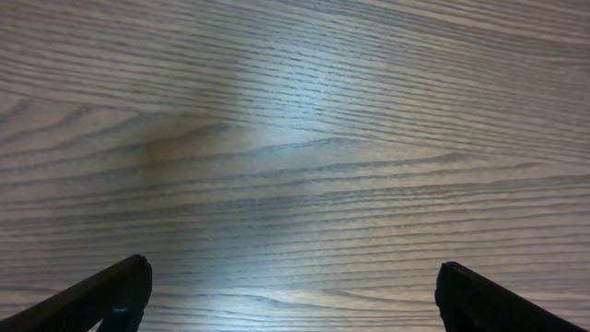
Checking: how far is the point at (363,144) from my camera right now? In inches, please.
8.7 in
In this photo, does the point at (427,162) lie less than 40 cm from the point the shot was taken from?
yes
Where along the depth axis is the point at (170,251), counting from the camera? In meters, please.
0.209 m
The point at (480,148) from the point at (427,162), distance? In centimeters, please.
4.8 cm
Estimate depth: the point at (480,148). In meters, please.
0.239 m
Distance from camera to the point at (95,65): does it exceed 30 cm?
no
